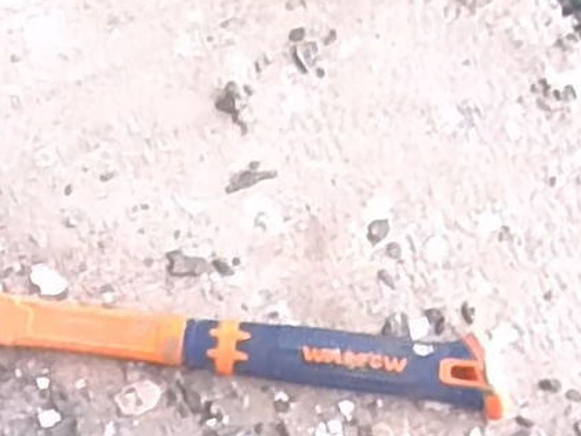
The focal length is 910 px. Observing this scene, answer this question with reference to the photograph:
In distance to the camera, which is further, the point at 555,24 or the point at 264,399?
the point at 555,24

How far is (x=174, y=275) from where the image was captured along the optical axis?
509mm

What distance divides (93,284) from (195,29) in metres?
0.166

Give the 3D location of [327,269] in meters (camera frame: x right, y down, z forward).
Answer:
(0.021, 0.029, 0.515)

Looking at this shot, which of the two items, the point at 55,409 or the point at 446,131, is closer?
the point at 55,409

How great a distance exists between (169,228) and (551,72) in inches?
9.73

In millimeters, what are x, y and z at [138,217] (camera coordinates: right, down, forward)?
(-87, 0, 518)

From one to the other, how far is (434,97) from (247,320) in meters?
0.174

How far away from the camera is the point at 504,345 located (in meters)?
0.506

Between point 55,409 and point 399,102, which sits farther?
point 399,102

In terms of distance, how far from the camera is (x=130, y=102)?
0.537 meters

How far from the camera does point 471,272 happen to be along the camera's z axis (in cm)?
51.8

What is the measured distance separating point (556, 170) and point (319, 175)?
14.0cm

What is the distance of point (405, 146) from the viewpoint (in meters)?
0.535

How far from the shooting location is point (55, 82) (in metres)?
0.539

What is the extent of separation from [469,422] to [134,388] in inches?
7.27

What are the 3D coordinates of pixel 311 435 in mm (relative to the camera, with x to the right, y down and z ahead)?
(11, 118, 489)

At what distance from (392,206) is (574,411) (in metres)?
0.152

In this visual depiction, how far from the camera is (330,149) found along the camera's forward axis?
21.04 inches

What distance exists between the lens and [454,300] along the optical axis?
512mm

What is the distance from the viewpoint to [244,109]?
0.537m
